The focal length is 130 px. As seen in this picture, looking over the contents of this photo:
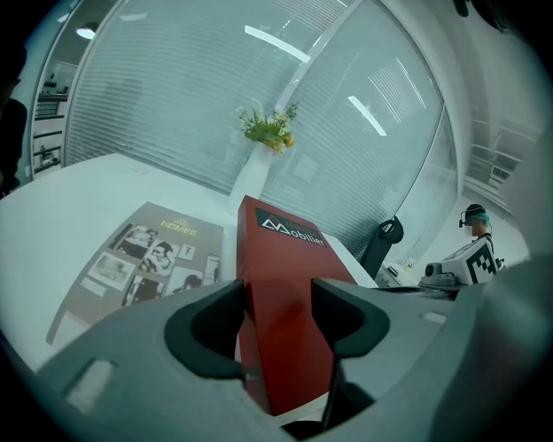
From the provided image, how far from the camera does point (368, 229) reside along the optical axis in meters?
0.874

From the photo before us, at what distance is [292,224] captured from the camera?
18.5 cm

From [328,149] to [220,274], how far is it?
0.617m

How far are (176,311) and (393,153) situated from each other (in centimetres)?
102.9

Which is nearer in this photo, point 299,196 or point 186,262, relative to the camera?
point 186,262

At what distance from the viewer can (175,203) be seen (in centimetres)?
31.5

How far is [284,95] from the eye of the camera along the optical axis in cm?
37.4

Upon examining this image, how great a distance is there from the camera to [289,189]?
593 mm

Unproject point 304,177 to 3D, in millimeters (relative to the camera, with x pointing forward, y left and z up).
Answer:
(581, -127, 197)

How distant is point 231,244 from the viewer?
0.307 m

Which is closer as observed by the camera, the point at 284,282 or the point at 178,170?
the point at 284,282

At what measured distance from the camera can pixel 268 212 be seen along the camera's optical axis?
17.3cm

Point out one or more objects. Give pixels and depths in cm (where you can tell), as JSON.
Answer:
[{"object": "grey book", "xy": [143, 259]}, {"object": "red book", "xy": [284, 259], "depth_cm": 13.5}]

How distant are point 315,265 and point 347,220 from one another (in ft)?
2.429

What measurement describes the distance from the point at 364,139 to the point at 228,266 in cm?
78.0

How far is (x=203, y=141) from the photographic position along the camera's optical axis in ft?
1.358

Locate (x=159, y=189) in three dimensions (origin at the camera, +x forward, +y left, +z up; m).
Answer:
(0.318, 0.347, 0.091)

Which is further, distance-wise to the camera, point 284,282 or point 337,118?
point 337,118
